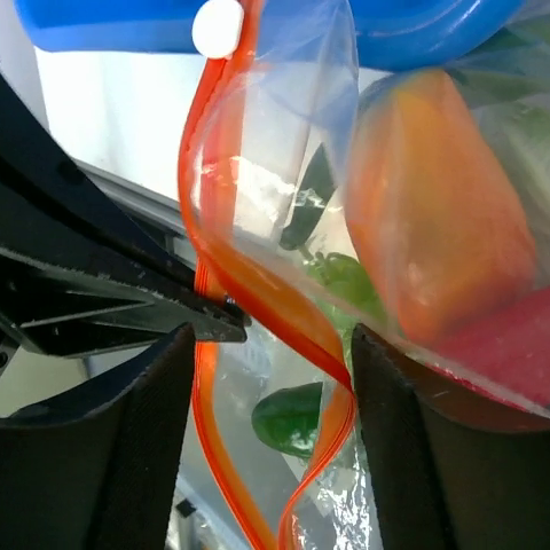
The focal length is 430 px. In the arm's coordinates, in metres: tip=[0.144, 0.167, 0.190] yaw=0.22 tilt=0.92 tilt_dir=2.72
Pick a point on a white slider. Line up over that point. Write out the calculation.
White slider: at (217, 25)
Where the gripper would land: (264, 319)
Offset right in the image ≈ -0.018 m
Offset up in the image ≈ 0.092 m
Image right, in the arm's axes = (cos(yaw), sin(yaw)) = (cos(0.22), sin(0.22)) = (0.976, 0.218)
Image up, in the arm's axes = (-sin(yaw), cos(yaw)) = (-0.218, 0.976)
Move = offset right × image right + offset up × image up = -0.018 × (0.976, 0.218) + 0.092 × (-0.218, 0.976) = (-0.038, 0.086) m
Target = tip + move = (0.144, 0.167) + (-0.038, 0.086) = (0.106, 0.253) m
Distance to move = √((-0.038)² + 0.086²) = 0.094 m
Already lined up (within 0.02 m)? 0.094 ≥ 0.02, so no
